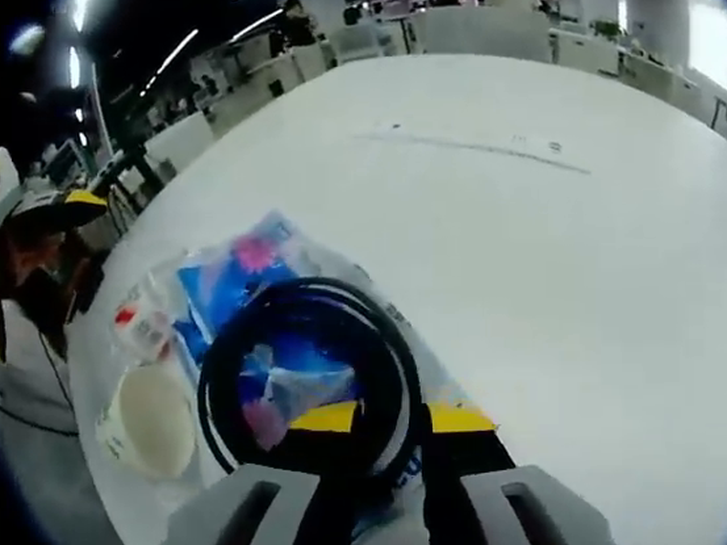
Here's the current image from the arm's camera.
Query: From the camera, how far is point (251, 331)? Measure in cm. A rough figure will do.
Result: 13 cm.
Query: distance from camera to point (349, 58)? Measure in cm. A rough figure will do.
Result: 224 cm.
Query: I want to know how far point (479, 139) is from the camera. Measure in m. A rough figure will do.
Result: 0.26 m.
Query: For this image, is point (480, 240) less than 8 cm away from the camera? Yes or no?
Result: No.
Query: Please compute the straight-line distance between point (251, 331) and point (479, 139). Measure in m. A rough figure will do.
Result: 0.28 m.
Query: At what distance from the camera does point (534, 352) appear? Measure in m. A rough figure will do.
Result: 0.13 m.
